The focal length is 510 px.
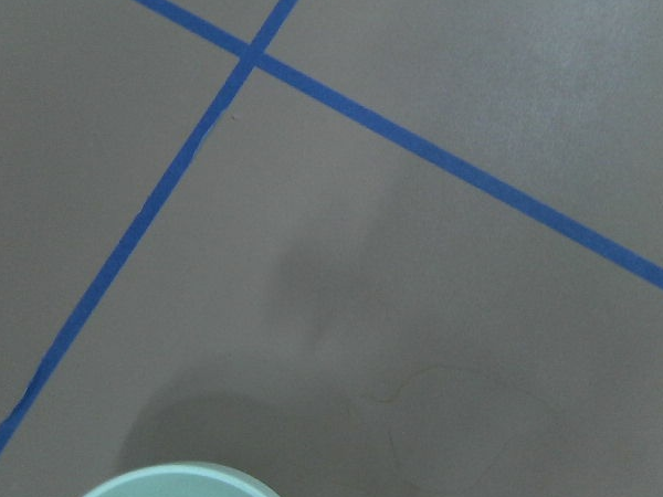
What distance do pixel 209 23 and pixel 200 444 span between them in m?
0.243

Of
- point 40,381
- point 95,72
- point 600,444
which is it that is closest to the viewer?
point 600,444

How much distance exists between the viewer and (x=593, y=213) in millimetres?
277

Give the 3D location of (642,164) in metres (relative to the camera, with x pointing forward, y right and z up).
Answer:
(0.278, 0.170, 0.046)

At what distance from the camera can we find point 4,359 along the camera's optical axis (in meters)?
0.289

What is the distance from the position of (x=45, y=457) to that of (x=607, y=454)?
0.993 feet

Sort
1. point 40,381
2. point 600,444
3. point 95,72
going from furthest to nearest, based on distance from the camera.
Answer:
point 95,72 > point 40,381 > point 600,444

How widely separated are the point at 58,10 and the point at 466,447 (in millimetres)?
351

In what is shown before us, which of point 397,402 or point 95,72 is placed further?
point 95,72

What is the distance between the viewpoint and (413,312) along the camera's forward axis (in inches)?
10.94

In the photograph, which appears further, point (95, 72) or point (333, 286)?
point (95, 72)

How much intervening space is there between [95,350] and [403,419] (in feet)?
0.576

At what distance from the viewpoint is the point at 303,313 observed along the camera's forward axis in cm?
28.2

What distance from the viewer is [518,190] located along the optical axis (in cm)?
28.1

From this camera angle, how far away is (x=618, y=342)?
0.269 metres

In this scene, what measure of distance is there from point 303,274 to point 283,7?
0.524 feet

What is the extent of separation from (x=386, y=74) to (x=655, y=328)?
20.2 cm

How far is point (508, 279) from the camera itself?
0.907 ft

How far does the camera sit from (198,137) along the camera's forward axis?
0.298 m

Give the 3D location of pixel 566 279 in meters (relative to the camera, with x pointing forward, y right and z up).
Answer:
(0.274, 0.126, -0.017)

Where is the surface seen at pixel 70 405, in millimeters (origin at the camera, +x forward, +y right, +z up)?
(284, -146, -88)

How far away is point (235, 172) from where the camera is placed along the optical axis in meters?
0.294

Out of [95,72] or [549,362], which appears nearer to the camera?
[549,362]
